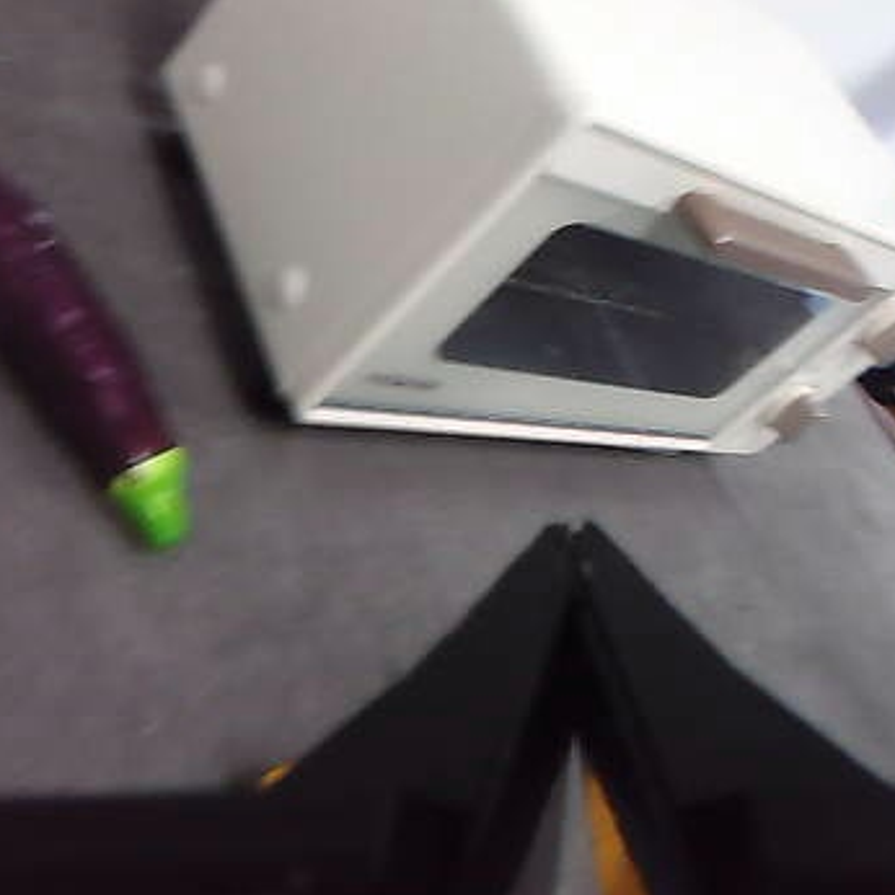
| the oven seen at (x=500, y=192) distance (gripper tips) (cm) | 29 |
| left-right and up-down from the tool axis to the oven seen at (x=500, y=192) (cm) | 3 left, then 3 down |
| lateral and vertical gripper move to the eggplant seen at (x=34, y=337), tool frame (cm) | 18 left, then 7 down |
